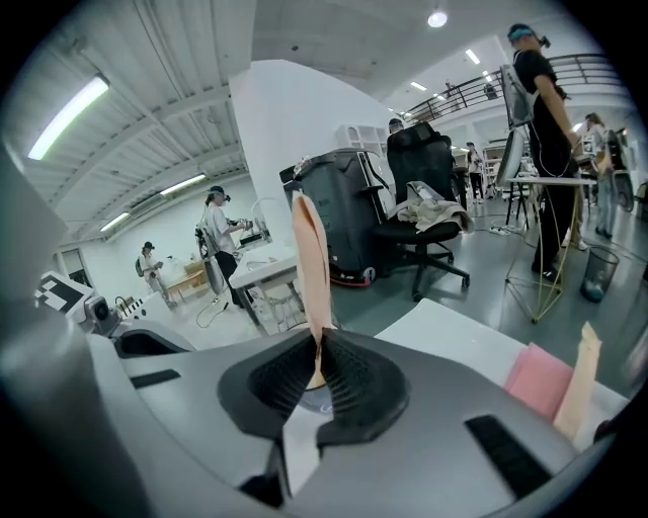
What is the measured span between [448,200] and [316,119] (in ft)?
7.636

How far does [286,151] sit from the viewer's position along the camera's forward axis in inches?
74.08

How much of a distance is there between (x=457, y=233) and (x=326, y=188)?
2.836 ft

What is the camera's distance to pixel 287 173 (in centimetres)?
158.1

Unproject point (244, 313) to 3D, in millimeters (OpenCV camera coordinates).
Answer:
(-1030, 753, 1827)

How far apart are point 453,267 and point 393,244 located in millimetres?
527

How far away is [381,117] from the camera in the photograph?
2.428m

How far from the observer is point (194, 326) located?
1767mm

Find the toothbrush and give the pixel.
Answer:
(312, 264)

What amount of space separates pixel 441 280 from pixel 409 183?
0.752 meters

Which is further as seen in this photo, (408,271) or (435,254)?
(408,271)

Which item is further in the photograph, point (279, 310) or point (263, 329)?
point (279, 310)

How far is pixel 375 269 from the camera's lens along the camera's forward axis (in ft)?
3.945

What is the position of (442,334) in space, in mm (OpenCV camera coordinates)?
(177, 115, 177)

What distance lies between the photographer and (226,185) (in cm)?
354.5

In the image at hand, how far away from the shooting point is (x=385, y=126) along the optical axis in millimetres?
2468

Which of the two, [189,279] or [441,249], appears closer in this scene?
[441,249]

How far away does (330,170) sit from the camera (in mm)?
982
